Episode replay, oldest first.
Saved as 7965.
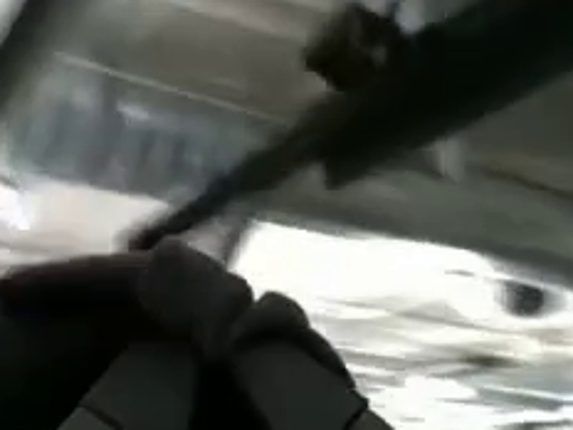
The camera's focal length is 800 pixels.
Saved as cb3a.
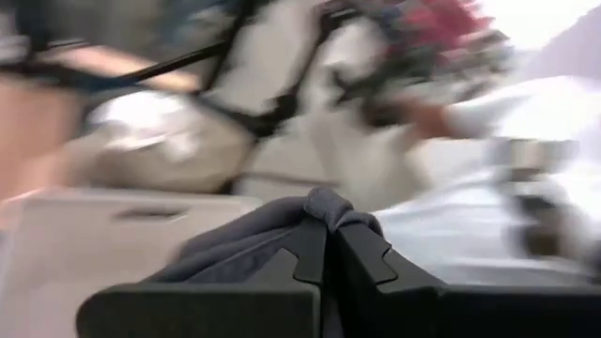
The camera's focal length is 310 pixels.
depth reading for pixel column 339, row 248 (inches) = 3.3
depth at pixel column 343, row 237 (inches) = 3.2
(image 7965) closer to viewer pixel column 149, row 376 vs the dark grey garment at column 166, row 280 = pixel column 149, row 376
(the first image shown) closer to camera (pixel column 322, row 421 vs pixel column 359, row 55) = pixel column 322, row 421
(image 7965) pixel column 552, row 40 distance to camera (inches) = 19.9
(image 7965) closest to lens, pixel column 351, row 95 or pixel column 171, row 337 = pixel column 171, row 337
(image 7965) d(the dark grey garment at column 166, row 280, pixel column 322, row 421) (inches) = 1.4
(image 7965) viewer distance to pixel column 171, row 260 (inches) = 4.1
